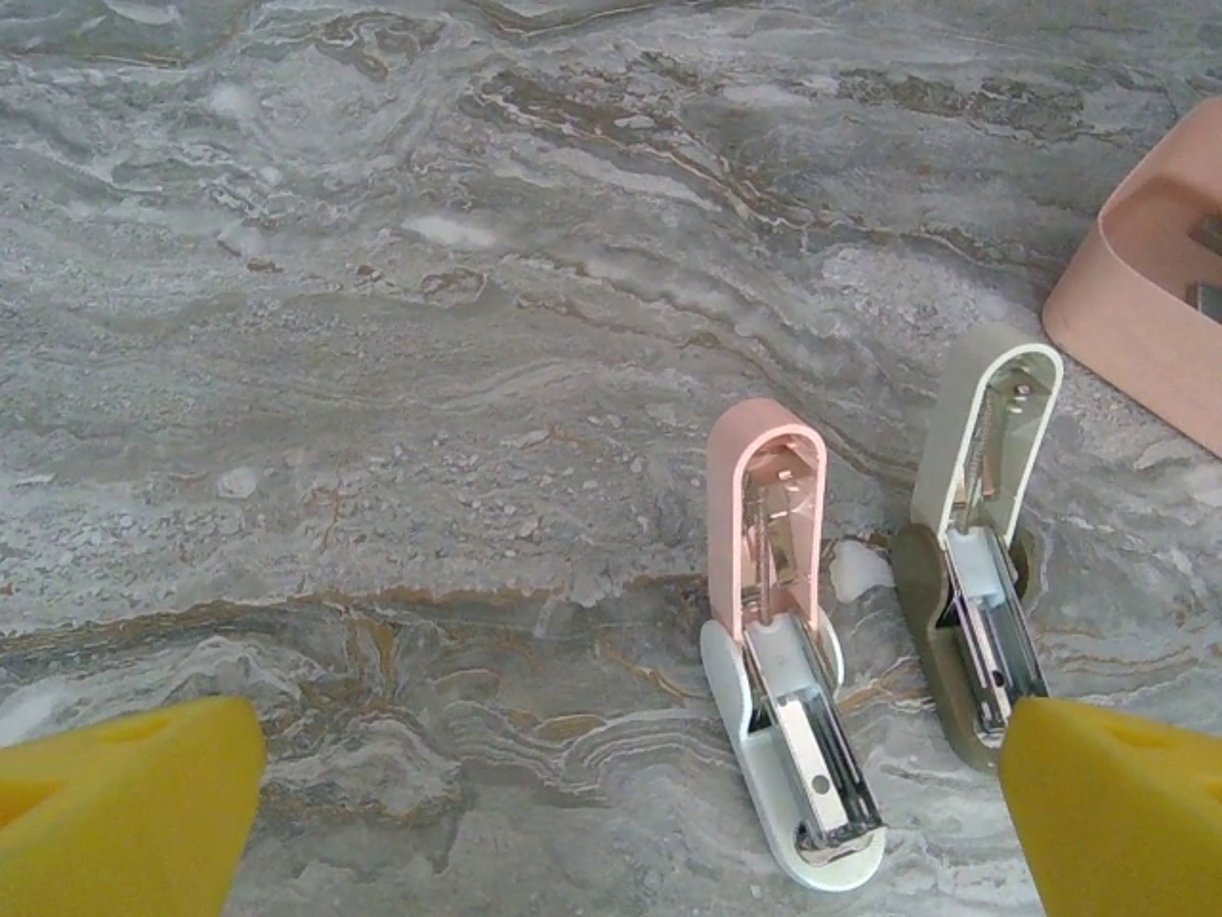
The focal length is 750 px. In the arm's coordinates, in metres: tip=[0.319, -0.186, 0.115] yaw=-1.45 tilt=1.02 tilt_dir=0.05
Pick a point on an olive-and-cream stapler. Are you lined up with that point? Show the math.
Olive-and-cream stapler: at (984, 554)
Spot straight below the gripper: (582, 831)
Gap right in the image: about 0.105 m
Gap up in the image: about 0.066 m
Image right, in the arm's axes = (cos(yaw), sin(yaw)) = (cos(-1.45), sin(-1.45)) = (0.121, -0.993)
Image up, in the arm's axes = (-sin(yaw), cos(yaw)) = (0.993, 0.121)
Move = gap right * image right + gap up * image up = 0.105 * (0.121, -0.993) + 0.066 * (0.993, 0.121) = (0.078, -0.096) m
New position = tip + move = (0.319, -0.186) + (0.078, -0.096) = (0.397, -0.282) m
Length of the move = sqrt(0.078^2 + (-0.096)^2) = 0.124 m
Lined up (within 0.02 m)? 0.124 >= 0.02, so no
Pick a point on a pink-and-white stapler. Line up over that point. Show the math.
Pink-and-white stapler: at (783, 631)
Spot straight below the gripper: (582, 831)
Gap right in the image: about 0.048 m
Gap up in the image: about 0.044 m
Image right, in the arm's axes = (cos(yaw), sin(yaw)) = (cos(-1.45), sin(-1.45)) = (0.121, -0.993)
Image up, in the arm's axes = (-sin(yaw), cos(yaw)) = (0.993, 0.121)
Move = gap right * image right + gap up * image up = 0.048 * (0.121, -0.993) + 0.044 * (0.993, 0.121) = (0.049, -0.042) m
New position = tip + move = (0.319, -0.186) + (0.049, -0.042) = (0.368, -0.228) m
Length of the move = sqrt(0.049^2 + (-0.042)^2) = 0.065 m
Already lined up (within 0.02 m)? 0.065 >= 0.02, so no
